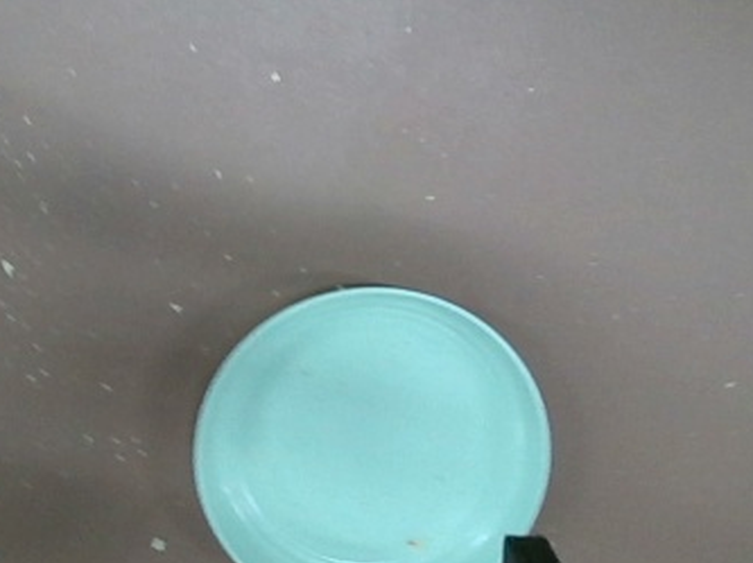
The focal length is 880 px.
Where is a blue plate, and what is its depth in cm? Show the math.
Pixel: (371, 439)
Endpoints: (195, 453), (550, 453)
Apparent size = 550 − 195 = 355 px
Actual size ≈ 20.2 cm
Distance from the camera = focal length × actual size / apparent size = 880 × 20.2 / 355 = 50.1 cm
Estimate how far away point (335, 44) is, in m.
0.483
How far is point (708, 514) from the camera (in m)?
0.527
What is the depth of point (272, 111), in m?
0.488
